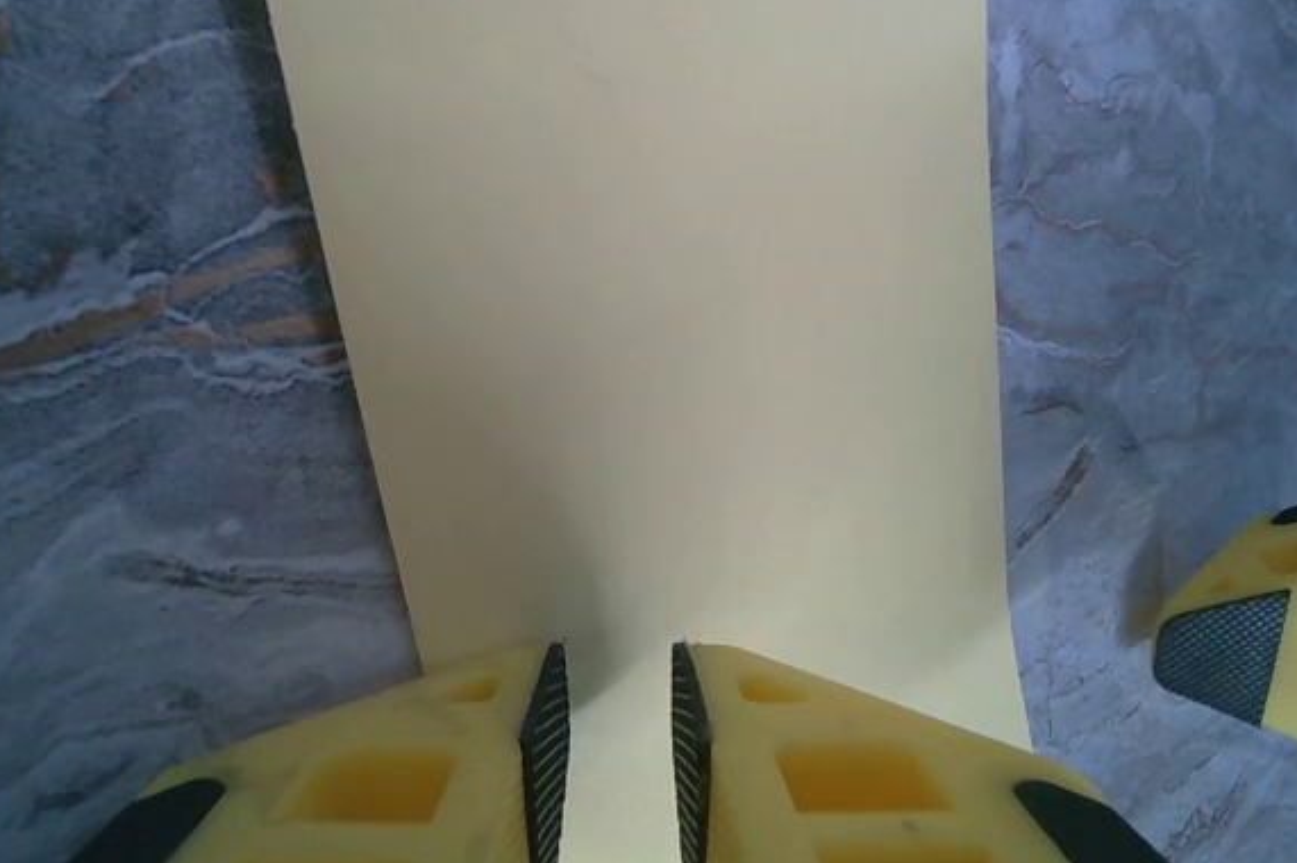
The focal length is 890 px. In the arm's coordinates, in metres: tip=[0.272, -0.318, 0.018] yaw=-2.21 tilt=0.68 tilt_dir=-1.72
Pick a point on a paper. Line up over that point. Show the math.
Paper: pixel (639, 221)
Going straight down, the gripper lands at: (587, 672)
Error right in the image ≈ 0.005 m
Error up in the image ≈ 0.049 m
Image right, in the arm's axes = (cos(yaw), sin(yaw)) = (cos(-2.21), sin(-2.21)) = (-0.597, -0.803)
Image up, in the arm's axes = (-sin(yaw), cos(yaw)) = (0.803, -0.597)
Move = error right × image right + error up × image up = 0.005 × (-0.597, -0.803) + 0.049 × (0.803, -0.597) = (0.036, -0.033) m
New position = tip + move = (0.272, -0.318) + (0.036, -0.033) = (0.308, -0.351) m
Distance to move = √(0.036² + (-0.033)²) = 0.049 m
Lined up already (within 0.02 m)? 0.049 ≥ 0.02, so no
